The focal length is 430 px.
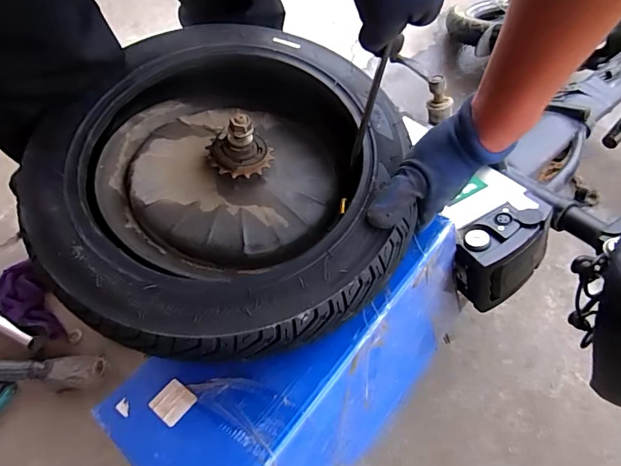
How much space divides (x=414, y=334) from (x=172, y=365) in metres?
0.24

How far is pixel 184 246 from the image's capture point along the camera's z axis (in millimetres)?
397

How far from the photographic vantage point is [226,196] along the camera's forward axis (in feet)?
1.37

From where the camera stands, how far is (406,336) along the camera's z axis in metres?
0.45

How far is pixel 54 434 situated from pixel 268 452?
0.40 metres

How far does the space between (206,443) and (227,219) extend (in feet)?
0.61

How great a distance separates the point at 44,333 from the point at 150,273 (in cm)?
40.2

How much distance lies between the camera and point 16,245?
2.467ft

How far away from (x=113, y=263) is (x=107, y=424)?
0.15 metres

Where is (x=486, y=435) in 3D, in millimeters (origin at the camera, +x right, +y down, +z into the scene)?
(240, 274, 576)

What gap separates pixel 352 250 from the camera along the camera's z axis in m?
0.36

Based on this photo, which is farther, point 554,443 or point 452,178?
point 554,443

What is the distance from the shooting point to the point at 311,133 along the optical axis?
0.50 m

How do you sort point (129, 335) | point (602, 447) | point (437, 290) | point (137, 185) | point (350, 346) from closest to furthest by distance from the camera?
point (129, 335) < point (350, 346) < point (137, 185) < point (437, 290) < point (602, 447)

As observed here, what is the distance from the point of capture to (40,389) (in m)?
0.63

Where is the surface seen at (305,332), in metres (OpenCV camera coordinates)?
(-0.003, 0.078, 0.342)

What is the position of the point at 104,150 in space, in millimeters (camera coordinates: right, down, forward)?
(-199, -81, 439)

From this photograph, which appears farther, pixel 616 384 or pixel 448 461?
pixel 448 461

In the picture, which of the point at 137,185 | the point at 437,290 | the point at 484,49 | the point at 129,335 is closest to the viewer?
the point at 129,335

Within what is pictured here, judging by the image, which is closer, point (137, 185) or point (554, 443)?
point (137, 185)

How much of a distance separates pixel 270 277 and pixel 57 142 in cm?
22.4

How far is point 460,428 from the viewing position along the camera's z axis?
1.913 feet

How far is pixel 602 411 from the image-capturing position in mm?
562
